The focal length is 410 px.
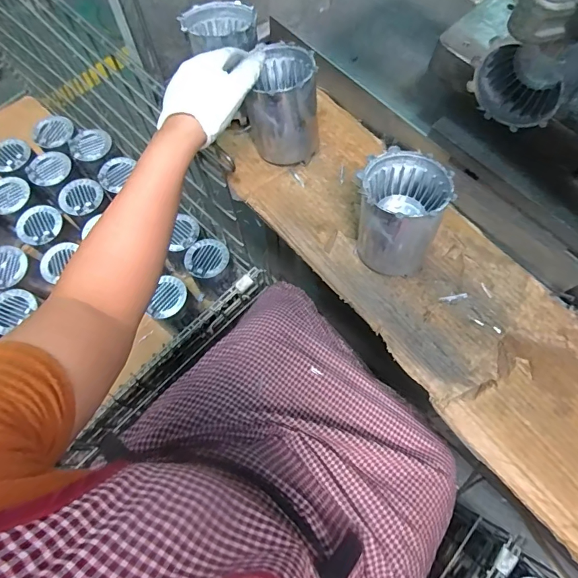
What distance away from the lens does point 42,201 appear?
2.901ft

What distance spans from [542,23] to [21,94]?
1415mm

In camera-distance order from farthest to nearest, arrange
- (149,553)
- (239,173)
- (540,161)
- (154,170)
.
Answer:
(239,173) > (540,161) > (154,170) > (149,553)

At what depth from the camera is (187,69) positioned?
42.9 centimetres

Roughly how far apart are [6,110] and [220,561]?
140.2 cm

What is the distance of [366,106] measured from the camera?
571 mm

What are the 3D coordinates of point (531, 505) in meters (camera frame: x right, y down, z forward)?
(0.248, 0.219, 0.415)

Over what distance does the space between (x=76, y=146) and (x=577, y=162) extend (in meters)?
0.918

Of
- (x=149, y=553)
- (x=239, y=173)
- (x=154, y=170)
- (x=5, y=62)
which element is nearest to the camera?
(x=149, y=553)

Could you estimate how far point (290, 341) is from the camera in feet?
2.190

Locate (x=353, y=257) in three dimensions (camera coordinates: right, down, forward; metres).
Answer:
(0.081, -0.041, 0.505)

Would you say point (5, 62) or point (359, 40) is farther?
point (5, 62)

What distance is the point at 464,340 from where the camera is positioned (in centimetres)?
47.2

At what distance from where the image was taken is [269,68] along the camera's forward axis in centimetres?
50.5

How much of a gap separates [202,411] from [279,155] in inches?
13.96

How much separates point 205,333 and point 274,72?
0.549m

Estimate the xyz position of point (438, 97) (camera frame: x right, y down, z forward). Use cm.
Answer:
(19.9, -25.4, 52.0)

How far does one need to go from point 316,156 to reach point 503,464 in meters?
0.434

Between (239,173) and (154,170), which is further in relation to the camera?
(239,173)

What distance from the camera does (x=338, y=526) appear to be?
19.56 inches

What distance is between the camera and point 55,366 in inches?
11.62

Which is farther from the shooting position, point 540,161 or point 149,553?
point 540,161

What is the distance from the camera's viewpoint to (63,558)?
8.26 inches
